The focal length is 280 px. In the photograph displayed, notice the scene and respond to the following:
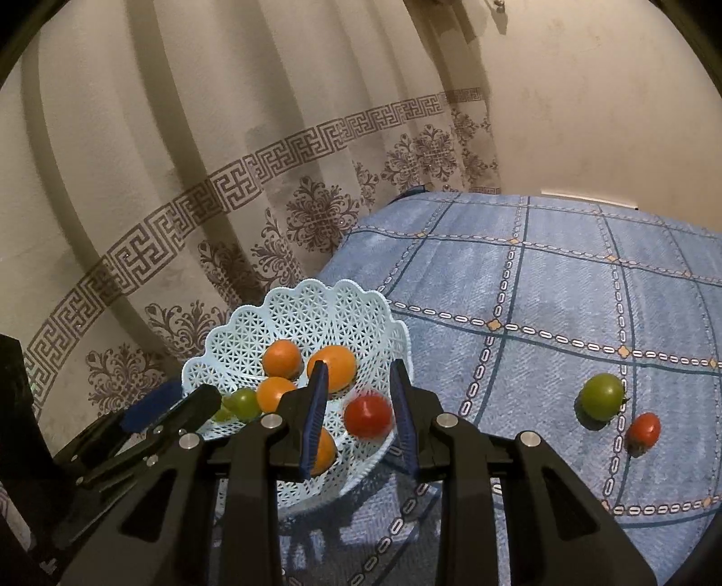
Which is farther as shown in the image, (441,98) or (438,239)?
(441,98)

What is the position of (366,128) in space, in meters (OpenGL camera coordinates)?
(0.016, 0.332, -0.471)

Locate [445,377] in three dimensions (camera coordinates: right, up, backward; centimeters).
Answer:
(6.8, -6.3, -20.5)

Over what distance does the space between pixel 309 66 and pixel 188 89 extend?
20.0 cm

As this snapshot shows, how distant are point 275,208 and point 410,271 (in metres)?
0.231

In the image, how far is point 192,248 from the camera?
0.994ft

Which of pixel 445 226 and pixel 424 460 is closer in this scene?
pixel 424 460

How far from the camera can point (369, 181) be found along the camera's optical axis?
0.533 metres

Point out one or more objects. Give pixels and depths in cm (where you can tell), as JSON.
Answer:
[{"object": "blue checked bedspread", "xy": [564, 289], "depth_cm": 21.7}, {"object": "small red tomato", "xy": [644, 431]}]

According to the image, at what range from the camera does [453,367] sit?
0.687ft

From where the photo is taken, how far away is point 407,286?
29.6 centimetres

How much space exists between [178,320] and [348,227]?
0.293 m

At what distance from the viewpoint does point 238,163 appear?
25.5cm

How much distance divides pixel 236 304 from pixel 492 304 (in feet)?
1.066

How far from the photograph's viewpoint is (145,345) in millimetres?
273

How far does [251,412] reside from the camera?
0.717ft

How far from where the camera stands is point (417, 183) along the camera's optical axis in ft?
1.829

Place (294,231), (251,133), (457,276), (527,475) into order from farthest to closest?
1. (294,231)
2. (251,133)
3. (457,276)
4. (527,475)
